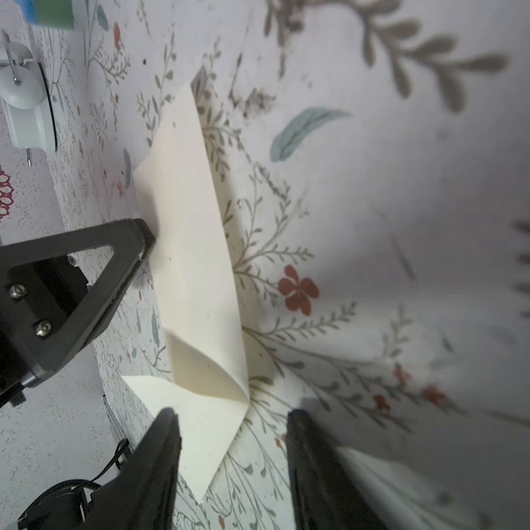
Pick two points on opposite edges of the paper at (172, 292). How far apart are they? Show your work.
True size ~ 20.7 cm
Opposite edges: (151, 146), (203, 495)
Apparent size = sqrt((203 - 151)**2 + (495 - 146)**2) = 353 px
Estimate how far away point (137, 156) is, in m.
0.170
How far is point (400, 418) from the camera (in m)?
0.066
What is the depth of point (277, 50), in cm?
7.2
